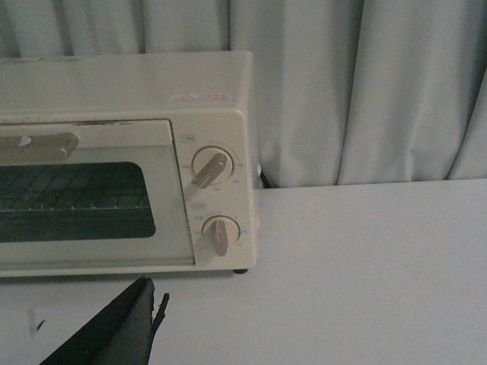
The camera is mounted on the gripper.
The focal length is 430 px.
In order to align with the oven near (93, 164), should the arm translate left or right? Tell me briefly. Horizontally, the oven near (93, 164) is offset from the gripper to the left.
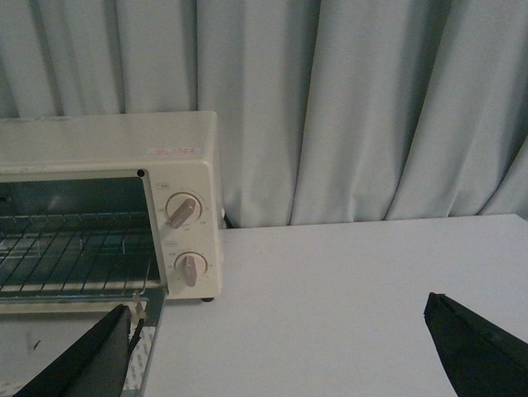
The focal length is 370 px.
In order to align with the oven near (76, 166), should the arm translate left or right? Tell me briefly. Horizontally, the oven near (76, 166) is offset from the gripper to the left.
